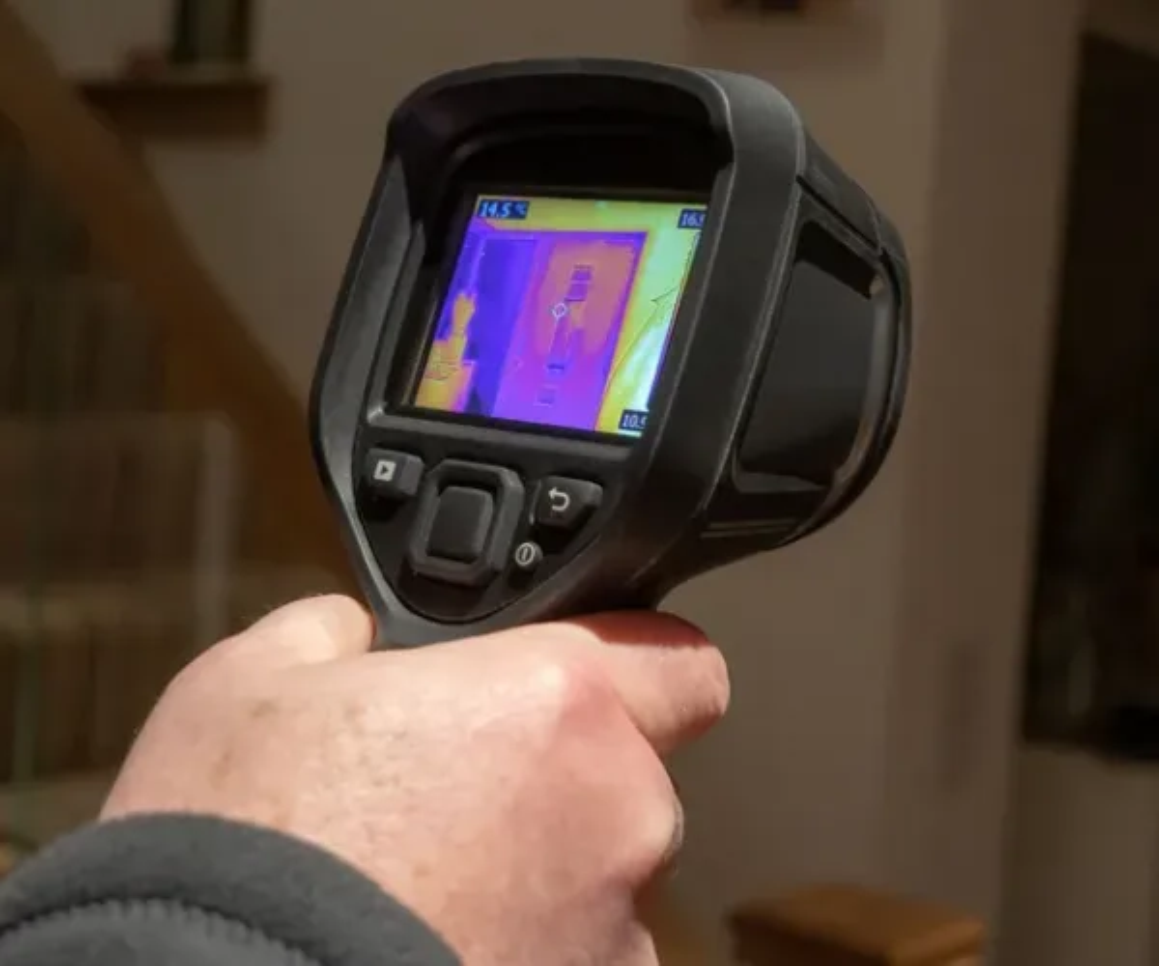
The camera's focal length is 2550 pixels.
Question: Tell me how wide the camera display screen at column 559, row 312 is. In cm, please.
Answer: Somewhere near 5.9 cm.

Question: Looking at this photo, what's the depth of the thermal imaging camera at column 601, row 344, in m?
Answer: Depth: 0.522 m.

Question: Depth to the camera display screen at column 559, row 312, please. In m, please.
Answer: Depth: 0.533 m.

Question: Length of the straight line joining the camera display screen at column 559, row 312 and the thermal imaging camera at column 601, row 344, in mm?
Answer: ~16 mm

